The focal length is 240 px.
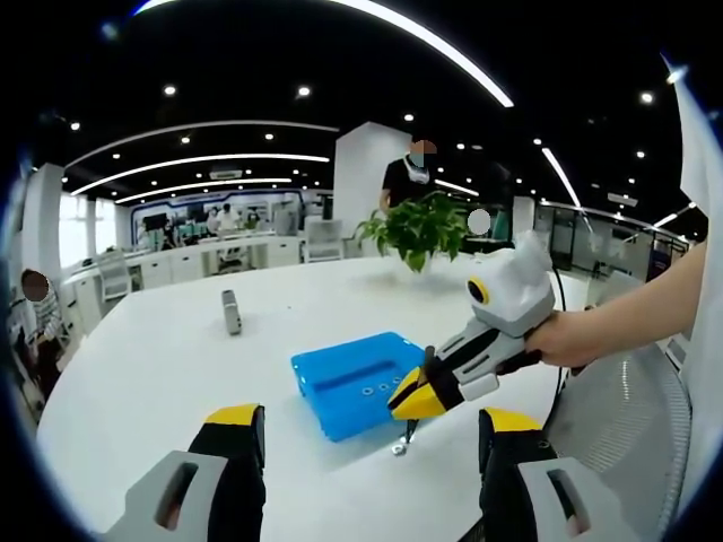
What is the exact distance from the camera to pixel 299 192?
4.906 m

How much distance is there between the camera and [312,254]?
2.889 meters

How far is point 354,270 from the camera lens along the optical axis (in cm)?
104.3

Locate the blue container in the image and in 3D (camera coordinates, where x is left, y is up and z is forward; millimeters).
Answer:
(339,416), at (35, -119, 210)

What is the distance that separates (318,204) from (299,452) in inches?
216.66

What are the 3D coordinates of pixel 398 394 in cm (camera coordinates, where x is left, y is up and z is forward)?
(-2.2, -9.6, 21.5)

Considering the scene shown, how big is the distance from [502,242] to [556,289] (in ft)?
3.178

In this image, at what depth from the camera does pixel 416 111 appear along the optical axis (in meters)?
2.525

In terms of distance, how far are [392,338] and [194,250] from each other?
8.446ft

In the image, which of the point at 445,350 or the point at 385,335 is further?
the point at 385,335

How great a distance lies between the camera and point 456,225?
73.6 centimetres

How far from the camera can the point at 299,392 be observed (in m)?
0.298

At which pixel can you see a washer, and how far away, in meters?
[399,448], 0.216 meters

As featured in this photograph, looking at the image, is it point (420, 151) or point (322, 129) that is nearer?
point (420, 151)

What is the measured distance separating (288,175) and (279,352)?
5429mm

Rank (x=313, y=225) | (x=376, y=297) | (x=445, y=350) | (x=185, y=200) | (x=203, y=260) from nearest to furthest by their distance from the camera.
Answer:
(x=445, y=350) → (x=376, y=297) → (x=203, y=260) → (x=313, y=225) → (x=185, y=200)

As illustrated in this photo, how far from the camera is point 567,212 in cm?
382.6

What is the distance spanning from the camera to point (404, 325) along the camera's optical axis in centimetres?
52.5

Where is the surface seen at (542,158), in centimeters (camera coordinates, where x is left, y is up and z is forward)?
(-291.1, 236.6, 287.2)
